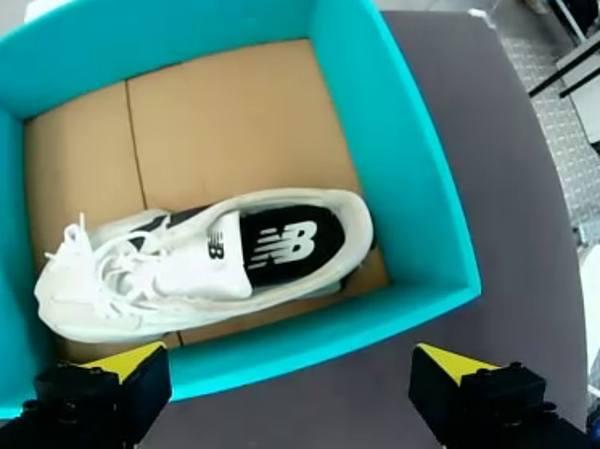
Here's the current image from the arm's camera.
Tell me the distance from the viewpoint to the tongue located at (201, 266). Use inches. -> 8.0 inches.
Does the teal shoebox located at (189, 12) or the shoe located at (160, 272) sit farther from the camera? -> The teal shoebox.
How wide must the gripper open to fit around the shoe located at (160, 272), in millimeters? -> 73 millimeters.
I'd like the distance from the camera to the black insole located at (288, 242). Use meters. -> 0.272 meters.
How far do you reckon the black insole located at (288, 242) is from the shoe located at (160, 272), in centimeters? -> 10.6 centimeters.
